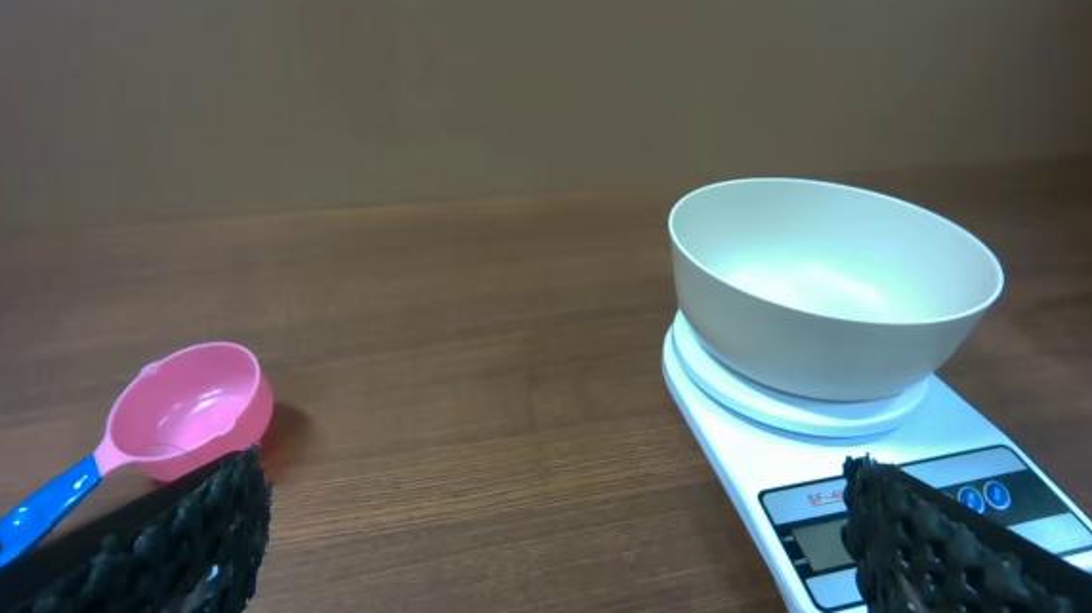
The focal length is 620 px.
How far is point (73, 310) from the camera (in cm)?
44.1
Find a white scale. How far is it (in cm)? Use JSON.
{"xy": [779, 440], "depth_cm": 31.1}
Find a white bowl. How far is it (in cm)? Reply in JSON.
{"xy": [839, 287], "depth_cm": 39.7}
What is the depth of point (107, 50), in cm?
49.5
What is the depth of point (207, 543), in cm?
8.0
